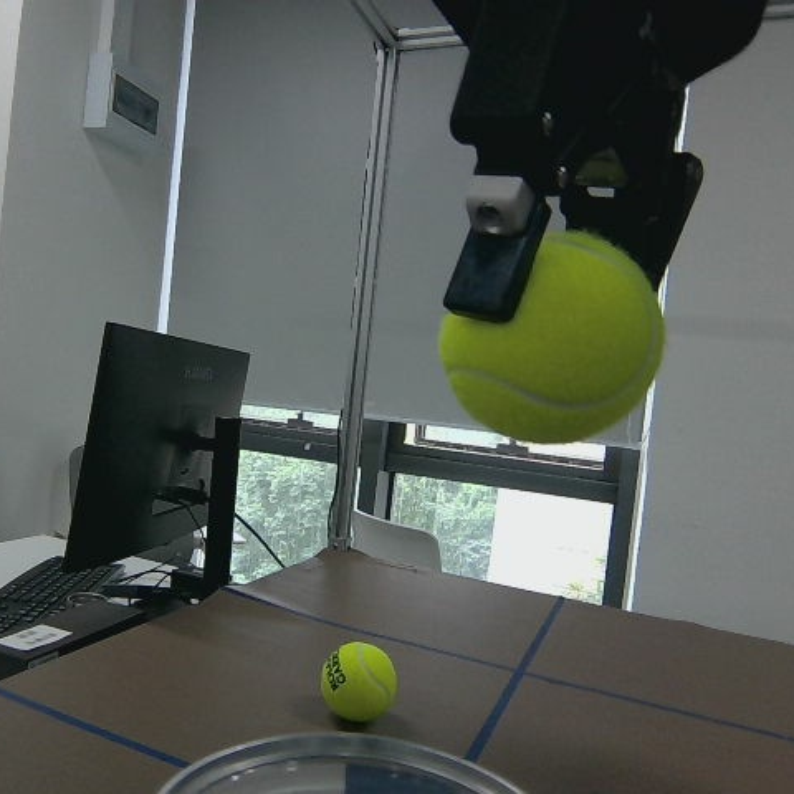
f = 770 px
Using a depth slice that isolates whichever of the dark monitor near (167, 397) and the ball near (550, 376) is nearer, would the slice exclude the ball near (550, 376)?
no
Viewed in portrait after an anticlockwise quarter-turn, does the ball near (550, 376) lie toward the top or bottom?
top
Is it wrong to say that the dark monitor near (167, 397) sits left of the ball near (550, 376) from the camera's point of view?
no
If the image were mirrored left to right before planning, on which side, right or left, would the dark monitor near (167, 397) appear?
right
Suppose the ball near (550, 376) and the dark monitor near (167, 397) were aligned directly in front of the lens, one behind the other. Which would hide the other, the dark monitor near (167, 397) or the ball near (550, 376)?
the ball
